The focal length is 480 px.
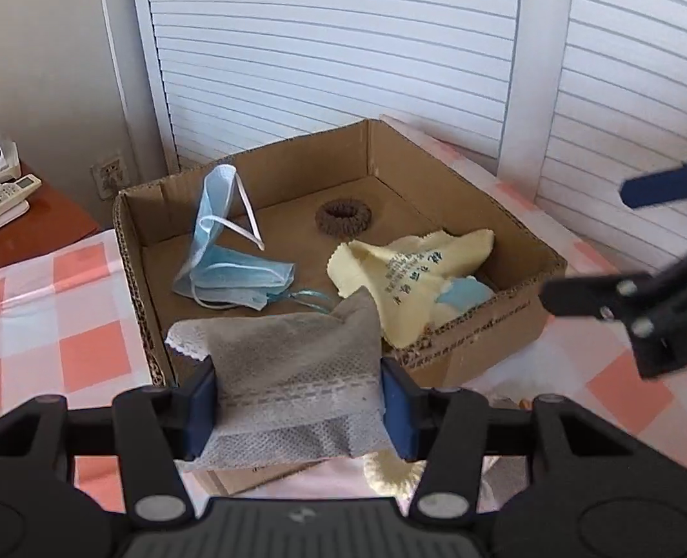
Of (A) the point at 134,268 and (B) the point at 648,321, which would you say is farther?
(A) the point at 134,268

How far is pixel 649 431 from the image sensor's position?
27.4cm

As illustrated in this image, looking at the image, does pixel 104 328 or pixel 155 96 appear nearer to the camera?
pixel 104 328

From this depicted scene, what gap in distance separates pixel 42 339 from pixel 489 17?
0.535 metres

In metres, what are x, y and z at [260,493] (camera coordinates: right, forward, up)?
(-0.046, 0.260, -0.126)

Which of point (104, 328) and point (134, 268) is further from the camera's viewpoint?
point (104, 328)

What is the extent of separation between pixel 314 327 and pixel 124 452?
8.4cm

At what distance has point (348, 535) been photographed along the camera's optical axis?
57 mm

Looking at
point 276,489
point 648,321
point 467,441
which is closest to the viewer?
point 467,441

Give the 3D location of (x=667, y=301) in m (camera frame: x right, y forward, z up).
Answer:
(0.106, 0.131, -0.009)

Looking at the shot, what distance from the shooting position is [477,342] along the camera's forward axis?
27.4 centimetres

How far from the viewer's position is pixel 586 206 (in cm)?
46.9

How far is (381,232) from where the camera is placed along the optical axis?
0.407m

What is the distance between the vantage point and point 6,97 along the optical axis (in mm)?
680

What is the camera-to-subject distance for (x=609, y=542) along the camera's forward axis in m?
0.050

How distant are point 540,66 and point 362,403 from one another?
0.413m

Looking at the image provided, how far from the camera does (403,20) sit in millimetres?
511

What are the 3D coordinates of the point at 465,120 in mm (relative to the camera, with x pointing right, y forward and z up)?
(149, 545, 188)

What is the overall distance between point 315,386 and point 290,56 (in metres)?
0.631

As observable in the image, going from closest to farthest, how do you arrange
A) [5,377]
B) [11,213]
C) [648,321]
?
[648,321]
[5,377]
[11,213]

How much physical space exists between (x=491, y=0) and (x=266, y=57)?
0.377 meters

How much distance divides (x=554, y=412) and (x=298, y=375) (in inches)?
2.87

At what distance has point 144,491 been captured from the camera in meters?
0.063
